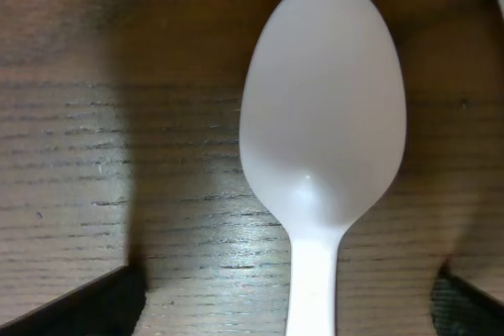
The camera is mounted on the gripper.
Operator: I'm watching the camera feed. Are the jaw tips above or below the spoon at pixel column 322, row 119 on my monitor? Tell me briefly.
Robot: The jaw tips appear below the spoon at pixel column 322, row 119 in the image.
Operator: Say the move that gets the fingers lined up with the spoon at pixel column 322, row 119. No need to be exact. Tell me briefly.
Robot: Just 1 cm right and 6 cm up.
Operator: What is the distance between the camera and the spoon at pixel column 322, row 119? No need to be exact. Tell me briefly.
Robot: Maybe 6 cm.
